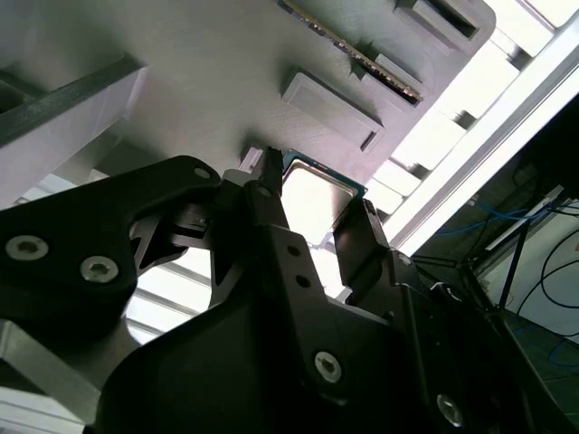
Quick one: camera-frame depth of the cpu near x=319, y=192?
144 mm
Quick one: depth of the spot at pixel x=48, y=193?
237 mm
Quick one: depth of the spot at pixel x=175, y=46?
181 mm
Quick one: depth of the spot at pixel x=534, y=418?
79 mm
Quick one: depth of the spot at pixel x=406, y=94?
172 mm
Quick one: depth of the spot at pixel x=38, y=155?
120 mm
